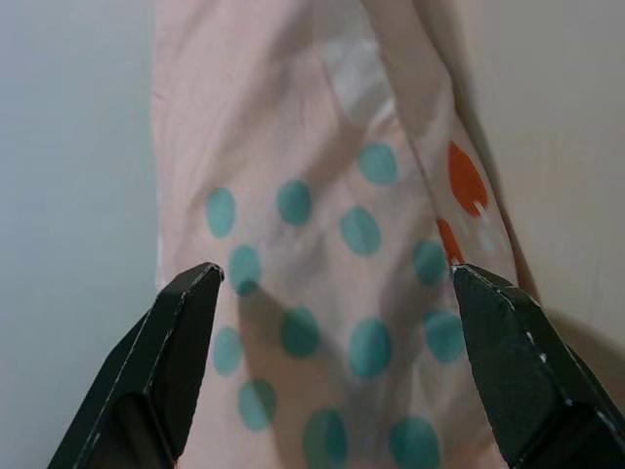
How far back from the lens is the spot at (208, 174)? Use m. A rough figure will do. About 0.14 m from the camera.
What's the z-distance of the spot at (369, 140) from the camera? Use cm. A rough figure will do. I'd say 13 cm.
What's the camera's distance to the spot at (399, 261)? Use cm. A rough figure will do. Depth: 11 cm.
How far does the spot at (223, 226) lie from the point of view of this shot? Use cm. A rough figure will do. Looks like 14 cm.
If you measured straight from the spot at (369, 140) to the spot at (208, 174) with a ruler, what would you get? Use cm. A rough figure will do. That's roughly 6 cm.
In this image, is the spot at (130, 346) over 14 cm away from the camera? No.
